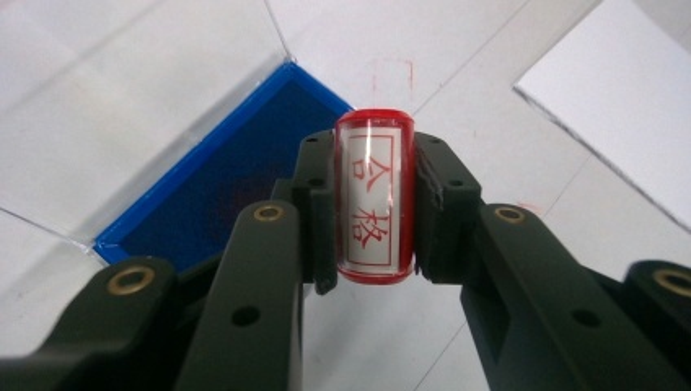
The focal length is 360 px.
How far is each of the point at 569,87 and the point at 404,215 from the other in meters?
0.185

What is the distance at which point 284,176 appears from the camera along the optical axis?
17.5cm

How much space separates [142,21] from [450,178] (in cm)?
21.3

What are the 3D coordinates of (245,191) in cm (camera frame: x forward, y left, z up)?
(17.1, 4.8, 0.2)

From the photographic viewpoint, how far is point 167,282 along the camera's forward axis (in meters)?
0.062

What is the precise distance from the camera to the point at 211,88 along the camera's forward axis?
0.654ft

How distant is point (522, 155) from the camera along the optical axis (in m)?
0.203

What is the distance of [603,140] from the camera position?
0.208 metres

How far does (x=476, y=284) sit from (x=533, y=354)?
0.027 m

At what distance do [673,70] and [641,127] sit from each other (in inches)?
2.11

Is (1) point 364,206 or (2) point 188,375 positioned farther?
(1) point 364,206

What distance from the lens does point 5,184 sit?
17.5 centimetres

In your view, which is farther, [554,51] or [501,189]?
[554,51]

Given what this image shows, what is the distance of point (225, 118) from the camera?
0.177m

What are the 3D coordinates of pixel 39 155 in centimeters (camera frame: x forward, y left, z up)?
(18.1, 15.7, 2.1)

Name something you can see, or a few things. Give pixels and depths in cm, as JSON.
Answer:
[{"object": "paper", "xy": [618, 98], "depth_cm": 21.7}, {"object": "red stamp", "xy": [374, 202], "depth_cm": 9.6}]

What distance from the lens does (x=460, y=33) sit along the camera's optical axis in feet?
0.734
